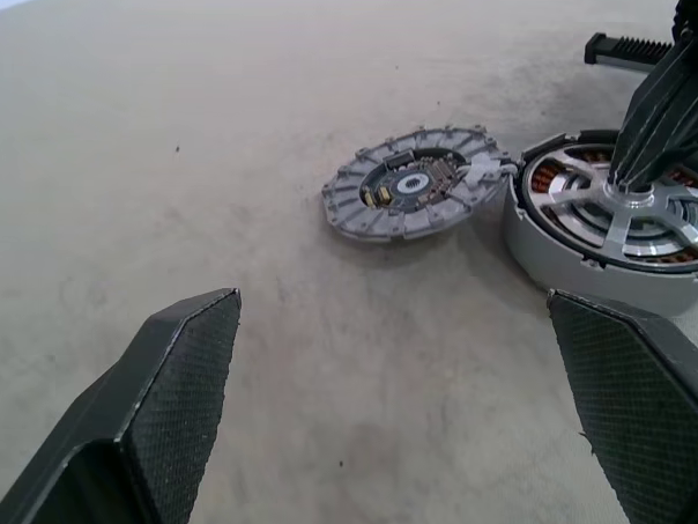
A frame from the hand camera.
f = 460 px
<question>what depth is the lid @ 410,197 at
No need to be exact.</question>
<answer>The lid @ 410,197 sits about 215 mm away.</answer>
<question>Compare the depth of the point at 640,403 and the point at 10,355. Which is farther?</question>
<answer>The point at 10,355 is the more distant one.</answer>
<question>What is the Euclidean distance between the lid @ 410,197 and the point at 565,327? No need to be exact.</question>
<answer>Straight line: 127 mm.</answer>
<question>Of the point at 170,417 and the point at 146,253, which sits deeper in the scene?</question>
<answer>The point at 146,253 is further.</answer>
<question>Which one is less deep in the scene, the point at 565,327 or the point at 623,45?</question>
<answer>The closer one is the point at 565,327.</answer>
<question>At what distance from the camera does the point at 512,332 appear? No need to be exact.</question>
<answer>Its depth is about 184 mm.</answer>
<question>How far apart, point to point, are the point at 623,45 and the point at 10,355? No need to be exact.</question>
<answer>350 mm</answer>
